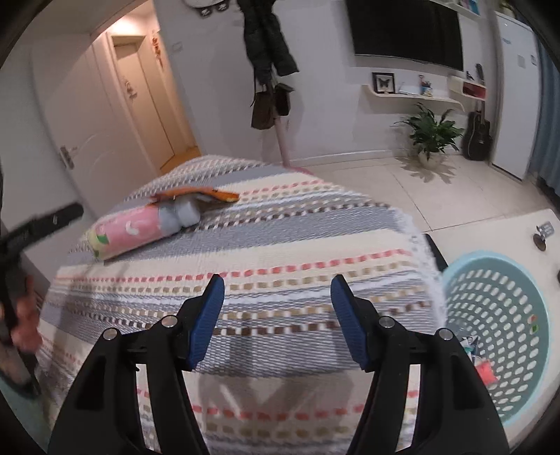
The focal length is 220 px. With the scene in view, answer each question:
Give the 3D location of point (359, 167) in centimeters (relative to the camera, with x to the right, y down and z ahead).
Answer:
(65.9, -49.5, 162.7)

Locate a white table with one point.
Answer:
[490, 224]

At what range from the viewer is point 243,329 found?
0.16 m

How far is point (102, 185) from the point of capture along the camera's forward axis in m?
1.30

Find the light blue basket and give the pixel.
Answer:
(504, 312)

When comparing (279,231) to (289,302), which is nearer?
(289,302)

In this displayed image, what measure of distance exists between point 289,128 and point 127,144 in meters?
1.60

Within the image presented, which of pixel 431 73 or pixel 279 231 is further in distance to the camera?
pixel 431 73

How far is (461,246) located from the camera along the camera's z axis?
2.922ft

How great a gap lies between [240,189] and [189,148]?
321.1cm

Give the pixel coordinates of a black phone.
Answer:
[436,252]

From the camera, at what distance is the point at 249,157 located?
5.711 ft

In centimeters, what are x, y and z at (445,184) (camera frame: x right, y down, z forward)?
(128.8, -33.1, 127.8)

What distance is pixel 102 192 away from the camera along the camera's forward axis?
1290 mm

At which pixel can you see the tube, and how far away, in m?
[140,233], 0.218 m

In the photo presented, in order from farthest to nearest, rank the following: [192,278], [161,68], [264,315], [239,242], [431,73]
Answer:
1. [161,68]
2. [431,73]
3. [239,242]
4. [192,278]
5. [264,315]

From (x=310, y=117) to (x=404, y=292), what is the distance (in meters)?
1.63

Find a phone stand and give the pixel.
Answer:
(541, 238)

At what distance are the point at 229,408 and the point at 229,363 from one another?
0.04m

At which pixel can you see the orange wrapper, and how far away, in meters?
(202,190), 0.235 meters

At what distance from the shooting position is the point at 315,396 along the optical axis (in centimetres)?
11.0

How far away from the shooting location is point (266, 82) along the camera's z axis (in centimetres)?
98.7

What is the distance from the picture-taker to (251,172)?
31.8 cm
